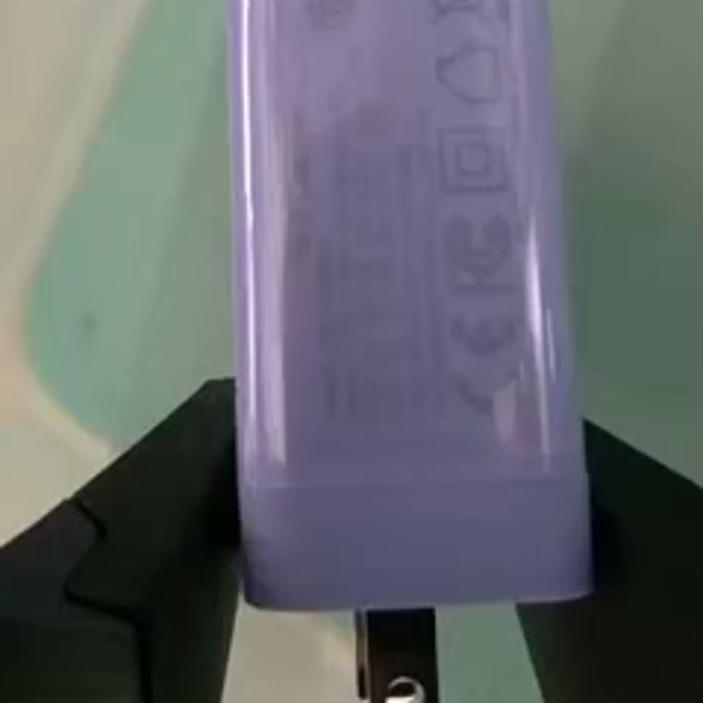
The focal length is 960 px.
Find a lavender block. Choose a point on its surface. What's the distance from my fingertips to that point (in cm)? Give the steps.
Where the fingertips would meet: at (367, 425), depth ~ 11.0 cm
Lavender block: at (404, 225), depth ~ 8.2 cm
Ahead = object depth - fingertip depth = 8.2 - 11.0 = -2.8 cm
Right of the fingertips ~ 0.1 cm
Down from the fingertips ~ -2.2 cm
Total distance = sqrt(ahead**2 + right**2 + down**2) = sqrt((-2.8)**2 + 0.1**2 + (-2.2)**2) = 3.6 cm
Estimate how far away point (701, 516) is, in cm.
7.2
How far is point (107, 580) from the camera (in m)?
0.062
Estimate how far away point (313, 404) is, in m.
0.080
